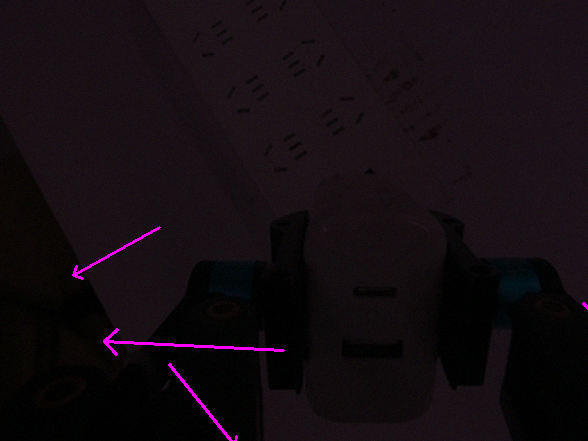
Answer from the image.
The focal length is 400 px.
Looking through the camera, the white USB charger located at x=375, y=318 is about 0.083 m away.
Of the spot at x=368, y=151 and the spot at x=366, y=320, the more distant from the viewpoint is the spot at x=368, y=151.
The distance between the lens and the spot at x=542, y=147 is 0.233 m.
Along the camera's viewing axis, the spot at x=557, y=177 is 0.230 m out.
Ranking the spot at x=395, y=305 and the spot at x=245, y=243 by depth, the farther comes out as the spot at x=245, y=243.
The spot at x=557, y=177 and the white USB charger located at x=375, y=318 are 0.209 m apart.
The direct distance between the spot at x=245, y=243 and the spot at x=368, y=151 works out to 0.097 m.
